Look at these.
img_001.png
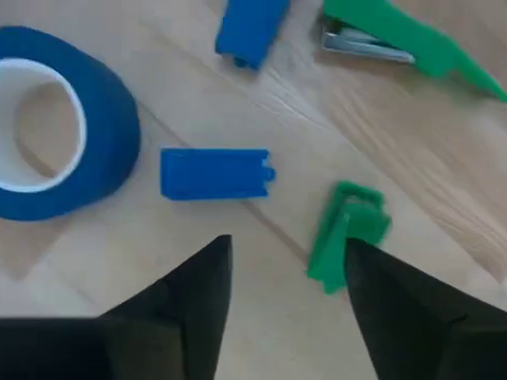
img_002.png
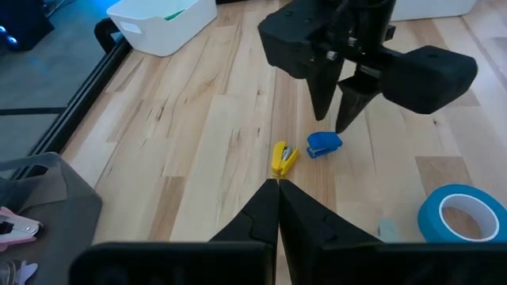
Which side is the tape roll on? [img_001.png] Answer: Left.
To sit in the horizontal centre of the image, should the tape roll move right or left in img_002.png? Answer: Left.
